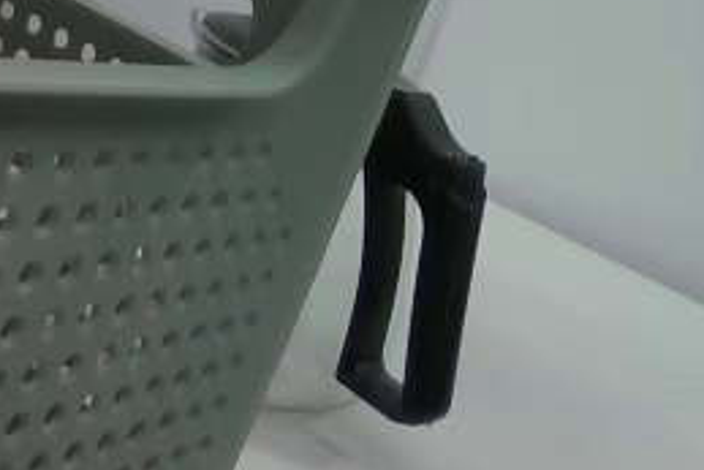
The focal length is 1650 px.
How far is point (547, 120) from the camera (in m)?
0.983
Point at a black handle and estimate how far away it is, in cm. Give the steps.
Position in the image: (419, 158)
Edges: (394, 420), (435, 102)
Size in pixels = sqrt((435 - 394)^2 + (420 - 102)^2) = 321 px
Physical size ≈ 10.7 cm
Distance from the camera = focal length * physical size / size in pixels = 1650 * 10.7 / 321 = 55.0 cm
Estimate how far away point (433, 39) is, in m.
1.006
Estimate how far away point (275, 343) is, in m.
0.374
